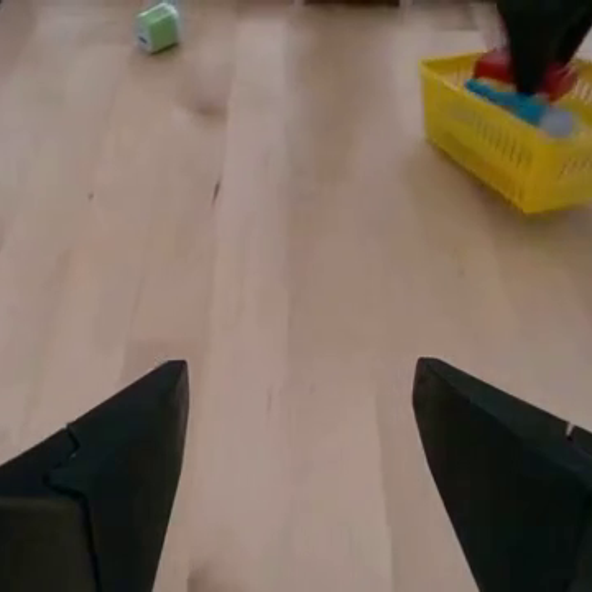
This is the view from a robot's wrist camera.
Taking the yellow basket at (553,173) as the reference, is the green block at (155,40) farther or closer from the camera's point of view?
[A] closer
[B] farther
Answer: [B]
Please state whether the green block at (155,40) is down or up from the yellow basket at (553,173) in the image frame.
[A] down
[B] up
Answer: [B]
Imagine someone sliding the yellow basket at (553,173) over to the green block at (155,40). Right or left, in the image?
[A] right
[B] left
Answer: [B]
